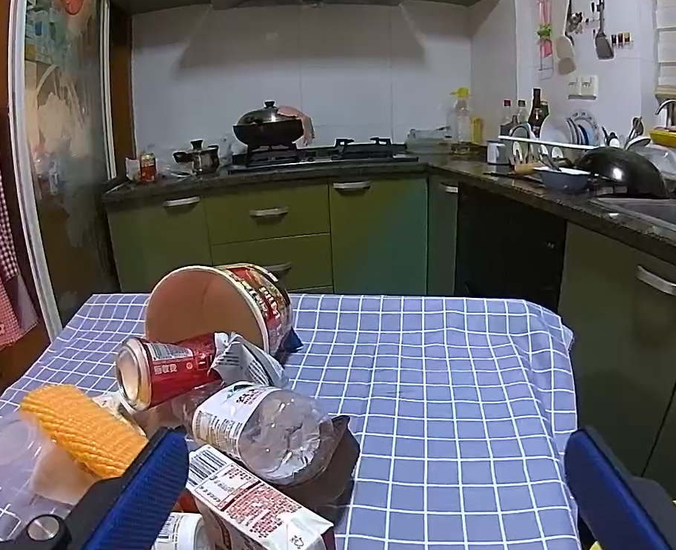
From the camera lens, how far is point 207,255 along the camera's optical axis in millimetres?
1676

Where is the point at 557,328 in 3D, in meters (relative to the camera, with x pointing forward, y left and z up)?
(0.515, -0.270, -0.064)

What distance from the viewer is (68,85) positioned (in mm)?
1255

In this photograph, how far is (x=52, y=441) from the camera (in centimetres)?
28.4

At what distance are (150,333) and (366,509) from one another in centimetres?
27.1

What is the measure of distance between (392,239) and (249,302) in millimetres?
1413

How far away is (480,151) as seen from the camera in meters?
2.10

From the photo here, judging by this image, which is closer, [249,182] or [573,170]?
[573,170]

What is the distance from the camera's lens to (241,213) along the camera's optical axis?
5.439 ft

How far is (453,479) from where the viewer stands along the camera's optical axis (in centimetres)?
30.2

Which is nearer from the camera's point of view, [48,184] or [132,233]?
[48,184]

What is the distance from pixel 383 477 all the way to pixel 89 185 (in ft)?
5.17

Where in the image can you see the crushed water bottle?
[269, 425]

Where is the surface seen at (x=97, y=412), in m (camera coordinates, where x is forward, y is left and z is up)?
(0.316, 0.195, -0.105)

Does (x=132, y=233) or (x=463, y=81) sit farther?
(x=463, y=81)

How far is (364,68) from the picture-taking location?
203.3 cm

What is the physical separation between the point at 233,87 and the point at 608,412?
1.95m

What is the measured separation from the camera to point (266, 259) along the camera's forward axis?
171.7 centimetres
